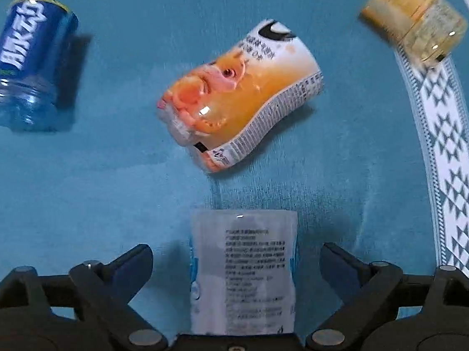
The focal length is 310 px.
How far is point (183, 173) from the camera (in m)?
0.206
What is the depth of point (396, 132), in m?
0.217
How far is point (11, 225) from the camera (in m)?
0.193
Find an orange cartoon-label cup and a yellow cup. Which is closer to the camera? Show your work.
Orange cartoon-label cup: at (239, 98), depth ≈ 15.4 cm
Yellow cup: at (416, 15), depth ≈ 18.4 cm
Compare the depths: 15.4 < 18.4
Closer: orange cartoon-label cup
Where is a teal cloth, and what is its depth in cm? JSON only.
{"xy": [144, 189], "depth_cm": 20.3}
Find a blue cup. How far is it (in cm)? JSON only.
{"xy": [29, 64], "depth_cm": 15.5}
